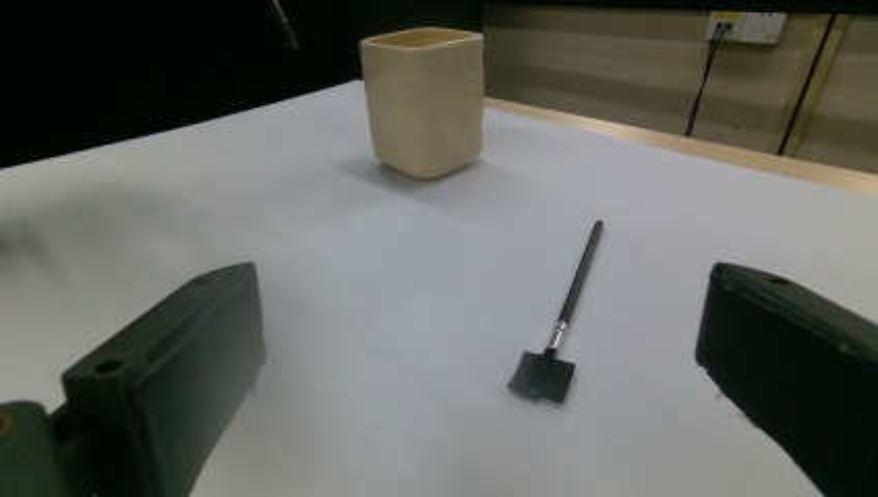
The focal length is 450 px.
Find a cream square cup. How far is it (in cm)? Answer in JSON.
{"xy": [421, 63], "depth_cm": 33.4}
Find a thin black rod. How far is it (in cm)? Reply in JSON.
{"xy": [566, 315], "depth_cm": 24.1}
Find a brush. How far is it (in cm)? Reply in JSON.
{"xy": [543, 373], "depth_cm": 20.8}
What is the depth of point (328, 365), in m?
0.224
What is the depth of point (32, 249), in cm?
33.6
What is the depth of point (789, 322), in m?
0.066
